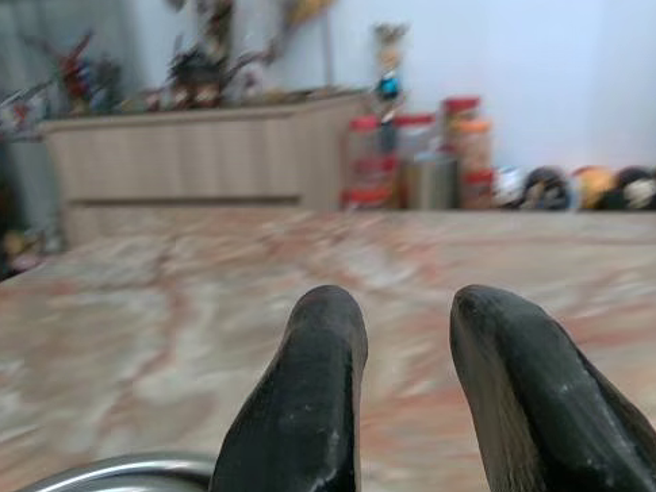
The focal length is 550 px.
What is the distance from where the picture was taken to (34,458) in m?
0.335

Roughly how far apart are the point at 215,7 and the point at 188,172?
18.54 inches

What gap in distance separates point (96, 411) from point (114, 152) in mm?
814

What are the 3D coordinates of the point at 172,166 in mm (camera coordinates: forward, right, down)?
(1063, -298, -150)

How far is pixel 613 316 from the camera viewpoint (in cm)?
45.7

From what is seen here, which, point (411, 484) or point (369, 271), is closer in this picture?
point (411, 484)

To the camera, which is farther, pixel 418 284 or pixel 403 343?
pixel 418 284

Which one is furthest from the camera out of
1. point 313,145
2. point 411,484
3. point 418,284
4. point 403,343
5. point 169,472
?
point 313,145

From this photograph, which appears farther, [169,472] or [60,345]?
[60,345]

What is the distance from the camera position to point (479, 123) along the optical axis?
127.0 centimetres

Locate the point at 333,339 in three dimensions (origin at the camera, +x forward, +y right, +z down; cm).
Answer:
(7.7, 0.1, 1.3)

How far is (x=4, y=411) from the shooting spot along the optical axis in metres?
0.389

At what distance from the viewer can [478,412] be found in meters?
0.089

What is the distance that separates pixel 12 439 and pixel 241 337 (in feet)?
0.589

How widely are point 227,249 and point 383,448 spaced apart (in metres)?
0.464

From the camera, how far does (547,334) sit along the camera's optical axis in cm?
7.5

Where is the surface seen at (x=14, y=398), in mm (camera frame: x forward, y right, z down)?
(406, -232, 113)

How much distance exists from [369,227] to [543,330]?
0.722m

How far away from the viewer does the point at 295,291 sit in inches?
21.97

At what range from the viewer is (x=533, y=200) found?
131.0cm

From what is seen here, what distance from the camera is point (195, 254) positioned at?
2.364 feet

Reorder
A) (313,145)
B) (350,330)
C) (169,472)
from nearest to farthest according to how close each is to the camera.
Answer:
(350,330) < (169,472) < (313,145)

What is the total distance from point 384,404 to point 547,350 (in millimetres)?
304
